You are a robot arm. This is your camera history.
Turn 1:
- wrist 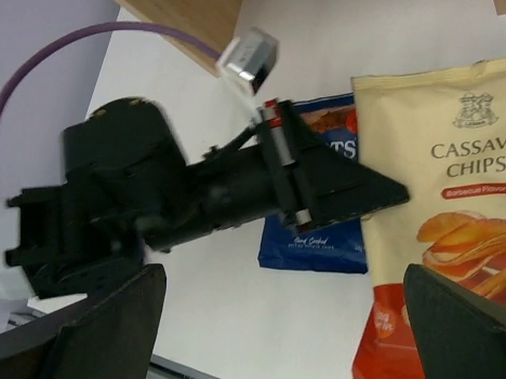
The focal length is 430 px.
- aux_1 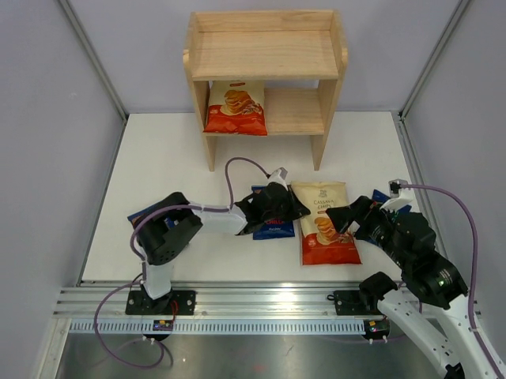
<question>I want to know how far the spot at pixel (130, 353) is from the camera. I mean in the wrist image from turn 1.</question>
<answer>Approximately 116 mm.</answer>
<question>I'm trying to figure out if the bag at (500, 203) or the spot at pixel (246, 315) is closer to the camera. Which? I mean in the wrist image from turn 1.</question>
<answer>the bag at (500, 203)</answer>
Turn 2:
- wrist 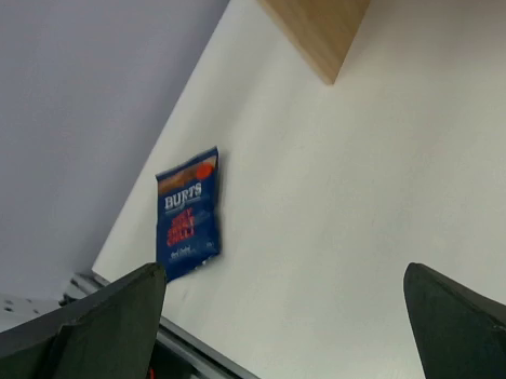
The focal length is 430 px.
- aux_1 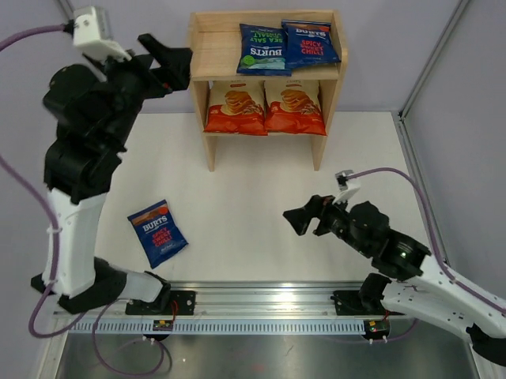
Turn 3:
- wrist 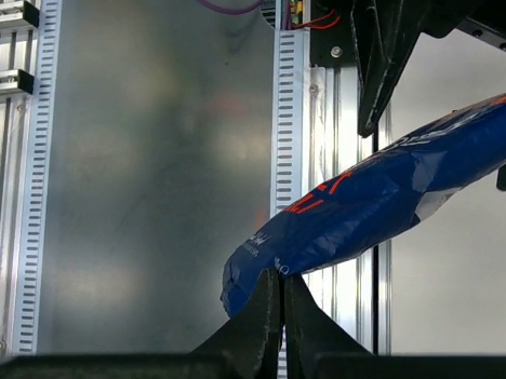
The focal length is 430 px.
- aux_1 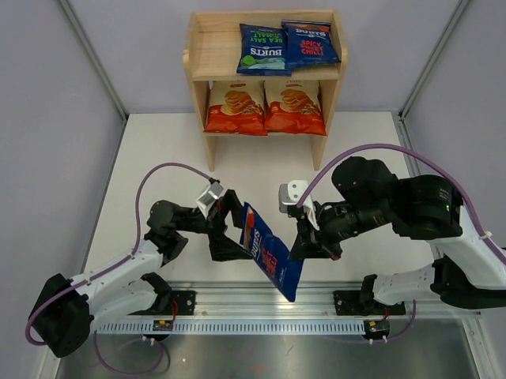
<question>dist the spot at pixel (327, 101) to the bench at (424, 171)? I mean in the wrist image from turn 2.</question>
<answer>roughly 200 mm</answer>
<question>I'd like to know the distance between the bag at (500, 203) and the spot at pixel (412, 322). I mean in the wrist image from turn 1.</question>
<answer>I get 219 mm.</answer>
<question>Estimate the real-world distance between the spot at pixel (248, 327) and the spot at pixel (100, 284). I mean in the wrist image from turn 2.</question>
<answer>381 mm</answer>
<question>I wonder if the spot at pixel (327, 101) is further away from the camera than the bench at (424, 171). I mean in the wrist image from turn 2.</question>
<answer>Yes.</answer>
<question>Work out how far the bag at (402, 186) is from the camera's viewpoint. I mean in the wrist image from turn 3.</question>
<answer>149 mm from the camera.</answer>
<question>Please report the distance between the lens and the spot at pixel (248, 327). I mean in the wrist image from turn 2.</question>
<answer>Estimated at 518 mm.</answer>
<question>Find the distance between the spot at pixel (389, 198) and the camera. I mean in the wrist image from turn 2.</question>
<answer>472 mm, roughly.</answer>
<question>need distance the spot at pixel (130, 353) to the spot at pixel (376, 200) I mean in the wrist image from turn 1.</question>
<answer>About 240 mm, straight-line.</answer>
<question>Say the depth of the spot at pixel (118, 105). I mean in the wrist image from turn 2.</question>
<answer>851 mm.</answer>
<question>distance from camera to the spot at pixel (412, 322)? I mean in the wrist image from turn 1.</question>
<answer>That's 133 mm.</answer>
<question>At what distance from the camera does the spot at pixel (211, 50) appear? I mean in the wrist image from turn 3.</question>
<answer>About 605 mm.</answer>
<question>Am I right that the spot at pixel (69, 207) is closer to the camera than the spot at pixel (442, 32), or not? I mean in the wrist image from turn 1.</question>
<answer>Yes.</answer>
